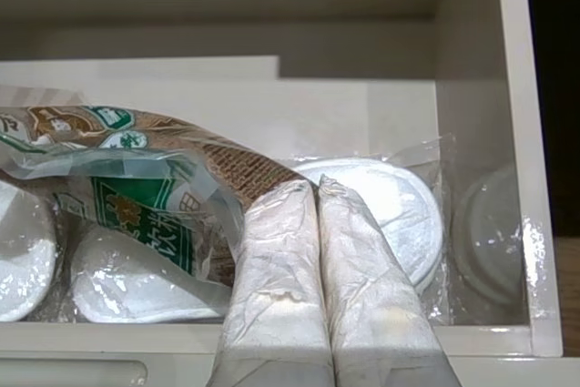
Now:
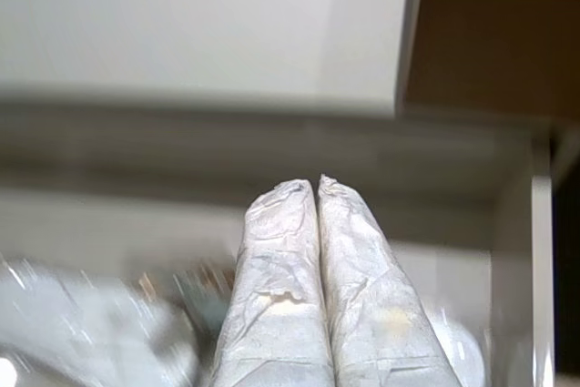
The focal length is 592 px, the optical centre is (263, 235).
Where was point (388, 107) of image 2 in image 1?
out of view
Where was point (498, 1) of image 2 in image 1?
out of view
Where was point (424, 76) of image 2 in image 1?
out of view
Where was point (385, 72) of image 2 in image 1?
out of view
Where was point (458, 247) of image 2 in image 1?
[392, 74]
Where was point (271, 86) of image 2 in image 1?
out of view
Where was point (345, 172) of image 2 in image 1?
out of view
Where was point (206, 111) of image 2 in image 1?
out of view
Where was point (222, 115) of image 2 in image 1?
out of view
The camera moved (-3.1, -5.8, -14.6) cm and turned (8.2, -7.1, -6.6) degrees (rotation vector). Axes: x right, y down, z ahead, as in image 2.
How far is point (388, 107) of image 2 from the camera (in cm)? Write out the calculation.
Match in image 1: out of view, so can't triangulate
Depth ~ 45.9 cm
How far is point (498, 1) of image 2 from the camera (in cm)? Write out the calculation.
Match in image 1: out of view, so can't triangulate
Depth ~ 32.9 cm
